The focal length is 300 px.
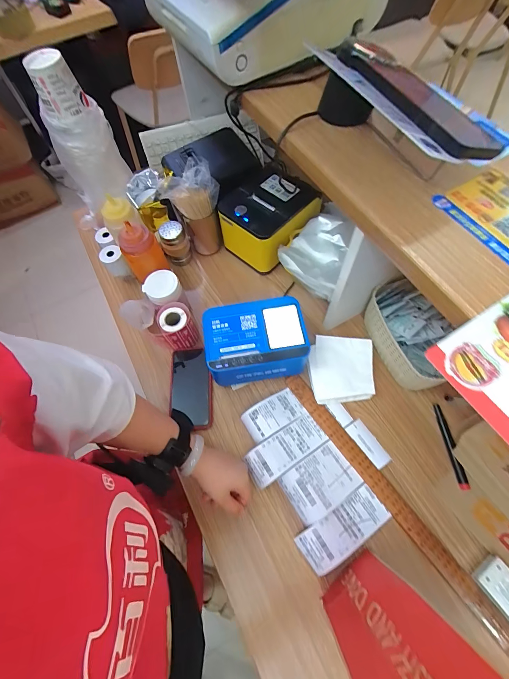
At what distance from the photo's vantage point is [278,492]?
1.612ft

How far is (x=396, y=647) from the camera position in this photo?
0.891ft

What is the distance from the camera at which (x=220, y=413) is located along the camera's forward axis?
565mm

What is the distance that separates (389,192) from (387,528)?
47.5cm

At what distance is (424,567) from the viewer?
0.425 metres

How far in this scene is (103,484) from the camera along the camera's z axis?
25.8 centimetres

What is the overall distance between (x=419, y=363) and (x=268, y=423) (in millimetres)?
282

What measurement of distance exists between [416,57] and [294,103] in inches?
74.28

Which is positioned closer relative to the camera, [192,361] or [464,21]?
[192,361]

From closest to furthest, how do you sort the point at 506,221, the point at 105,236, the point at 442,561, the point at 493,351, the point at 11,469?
the point at 11,469
the point at 493,351
the point at 506,221
the point at 442,561
the point at 105,236

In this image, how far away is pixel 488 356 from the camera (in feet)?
0.854

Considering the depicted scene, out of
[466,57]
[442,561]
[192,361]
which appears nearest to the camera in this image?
[442,561]

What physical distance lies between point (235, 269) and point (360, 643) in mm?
681

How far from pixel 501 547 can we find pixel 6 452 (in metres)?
0.606

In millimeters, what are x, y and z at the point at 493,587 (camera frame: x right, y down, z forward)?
(320, 332, 407)

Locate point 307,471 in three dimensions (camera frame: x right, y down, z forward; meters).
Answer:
(0.085, 0.210, 0.485)

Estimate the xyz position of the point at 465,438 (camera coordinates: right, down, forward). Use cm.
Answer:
(33.3, 15.7, 47.9)

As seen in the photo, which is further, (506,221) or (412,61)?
(412,61)

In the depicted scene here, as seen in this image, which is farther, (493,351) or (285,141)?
(285,141)

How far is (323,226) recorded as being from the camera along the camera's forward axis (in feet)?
2.174

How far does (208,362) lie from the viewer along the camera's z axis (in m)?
0.507

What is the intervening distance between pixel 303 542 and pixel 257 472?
11.6cm

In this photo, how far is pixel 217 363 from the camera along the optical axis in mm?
498
